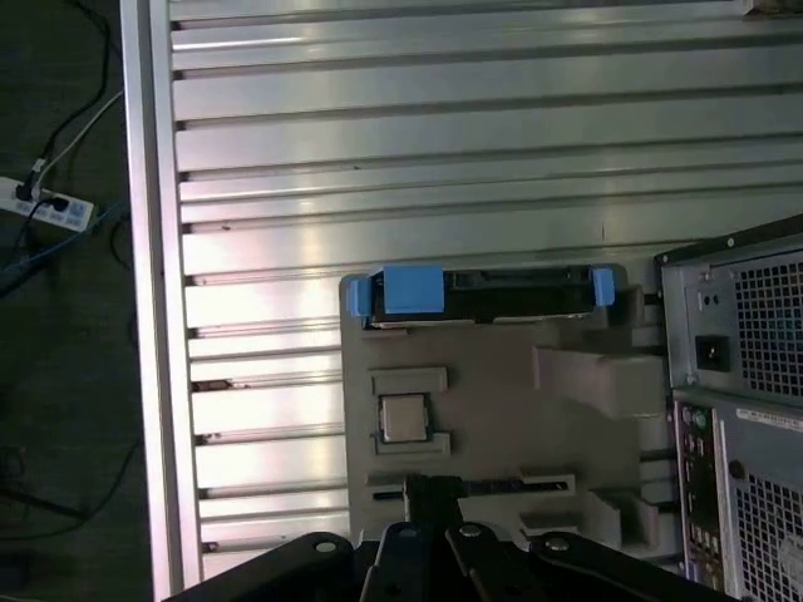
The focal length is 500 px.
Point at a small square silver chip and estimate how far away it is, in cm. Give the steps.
Pixel: (402, 418)
Edges: (380, 419), (428, 417)
Size in the image = sqrt((428 - 380)^2 + (419 - 417)^2) = 48 px
Physical size: about 3.4 cm
Depth = focal length * physical size / size in the image = 500 * 3.4 / 48 = 35.4 cm
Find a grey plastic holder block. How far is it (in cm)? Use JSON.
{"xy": [607, 381], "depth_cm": 23.3}
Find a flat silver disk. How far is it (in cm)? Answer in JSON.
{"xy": [502, 286], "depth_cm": 22.3}
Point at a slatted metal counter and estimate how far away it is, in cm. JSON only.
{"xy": [439, 151], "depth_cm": 38.1}
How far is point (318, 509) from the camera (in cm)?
36.9
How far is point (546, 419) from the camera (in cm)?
36.7
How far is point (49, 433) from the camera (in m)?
1.18
